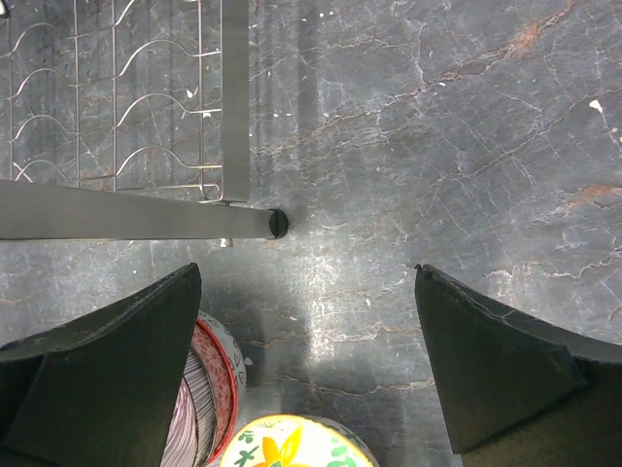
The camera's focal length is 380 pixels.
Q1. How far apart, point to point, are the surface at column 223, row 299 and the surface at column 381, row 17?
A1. 9.4 inches

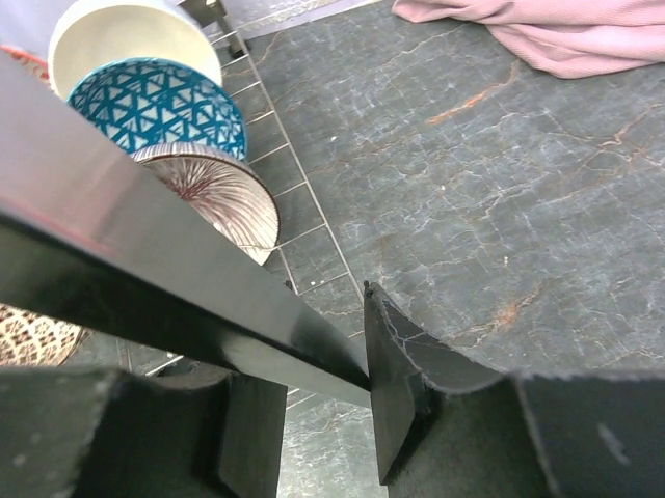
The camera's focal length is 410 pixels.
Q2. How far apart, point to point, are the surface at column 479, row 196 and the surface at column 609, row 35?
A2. 6.1 inches

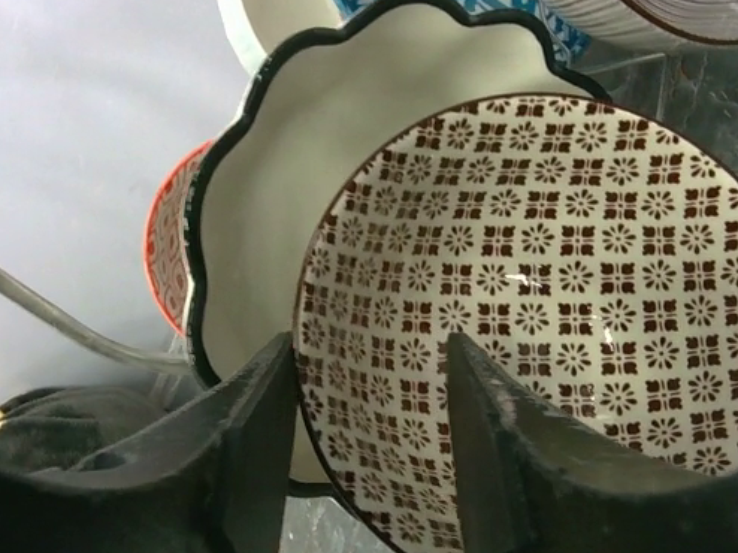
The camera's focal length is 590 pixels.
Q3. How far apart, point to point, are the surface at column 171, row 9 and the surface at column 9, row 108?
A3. 5.5 inches

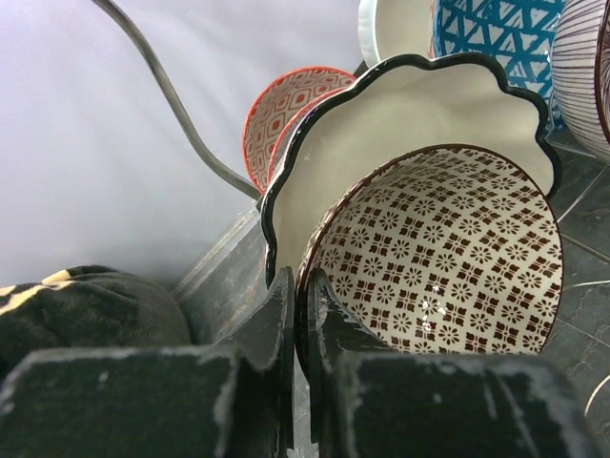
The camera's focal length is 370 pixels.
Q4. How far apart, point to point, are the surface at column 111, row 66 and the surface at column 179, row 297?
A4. 13.5 inches

